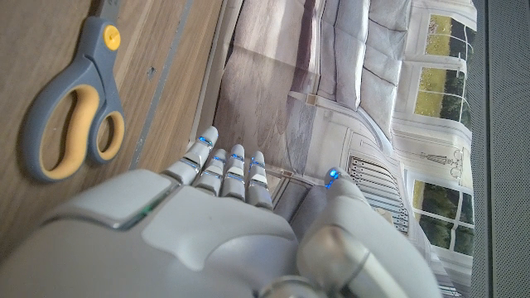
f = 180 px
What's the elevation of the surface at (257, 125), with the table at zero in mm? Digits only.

157

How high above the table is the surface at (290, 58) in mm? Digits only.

198

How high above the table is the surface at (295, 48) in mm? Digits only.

204

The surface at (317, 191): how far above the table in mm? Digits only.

334

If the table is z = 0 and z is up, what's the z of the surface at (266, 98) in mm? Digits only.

161

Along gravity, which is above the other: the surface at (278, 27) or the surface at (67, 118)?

surface at (278, 27)

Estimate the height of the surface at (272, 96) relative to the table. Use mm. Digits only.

174

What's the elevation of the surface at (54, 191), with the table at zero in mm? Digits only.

0

